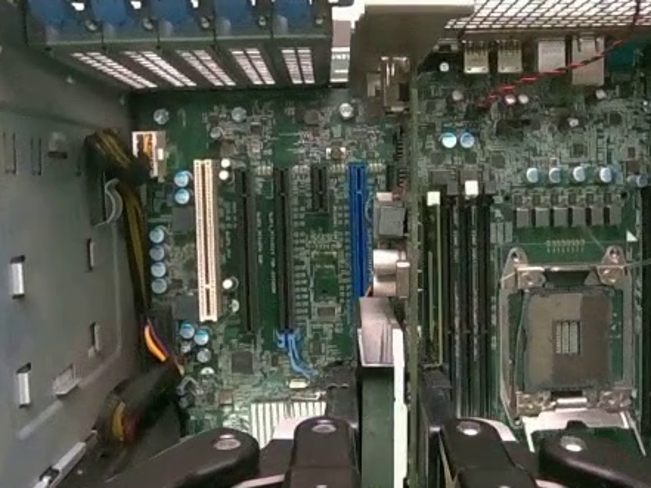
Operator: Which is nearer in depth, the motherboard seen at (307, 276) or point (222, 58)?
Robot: Looking at the motherboard seen at (307, 276) and point (222, 58), the camera sits closer to point (222, 58).
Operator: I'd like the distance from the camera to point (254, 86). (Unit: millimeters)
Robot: From the lens, point (254, 86) is about 306 mm away.
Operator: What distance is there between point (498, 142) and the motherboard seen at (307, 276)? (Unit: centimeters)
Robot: The direct distance between point (498, 142) and the motherboard seen at (307, 276) works out to 12.8 cm.
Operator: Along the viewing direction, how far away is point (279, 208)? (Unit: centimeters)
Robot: Measured from the camera, point (279, 208) is 31.1 cm away.
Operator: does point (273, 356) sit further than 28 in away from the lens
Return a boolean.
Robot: false
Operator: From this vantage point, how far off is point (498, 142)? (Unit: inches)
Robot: In this image, the depth of point (498, 142) is roughly 12.4 in.
